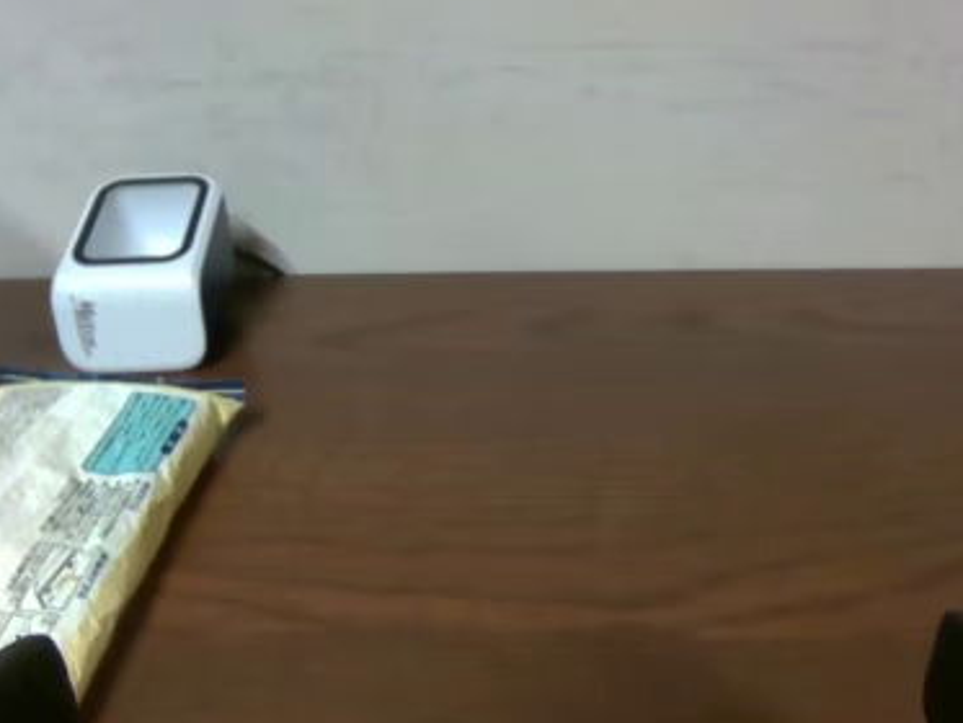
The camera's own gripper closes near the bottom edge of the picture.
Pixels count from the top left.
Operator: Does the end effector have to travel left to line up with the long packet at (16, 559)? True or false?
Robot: True
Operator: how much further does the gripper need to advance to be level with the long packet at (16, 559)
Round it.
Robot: Around 0.19 m
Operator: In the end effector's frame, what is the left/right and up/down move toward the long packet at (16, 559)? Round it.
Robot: 0.18 m left / 0.12 m down
